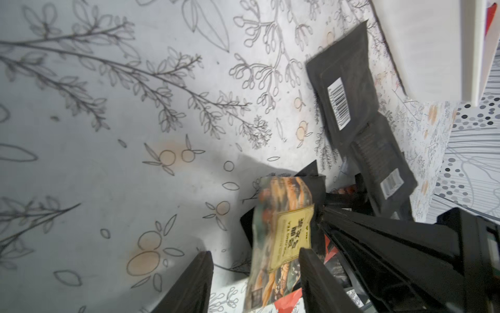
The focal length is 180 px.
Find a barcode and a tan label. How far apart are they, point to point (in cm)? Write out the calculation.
Barcode: pixel (336, 88), depth: about 13.6 cm
Tan label: pixel (292, 238), depth: about 11.9 cm
Offset in the image plane: about 10.7 cm
Depth offset = 13.6 - 11.9 = 1.7 cm
Distance = sqrt(offset in the image plane^2 + depth offset^2) = sqrt(10.7^2 + 1.7^2) = 10.8 cm
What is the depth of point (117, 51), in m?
0.063
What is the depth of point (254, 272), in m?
0.104
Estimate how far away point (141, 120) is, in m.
0.071
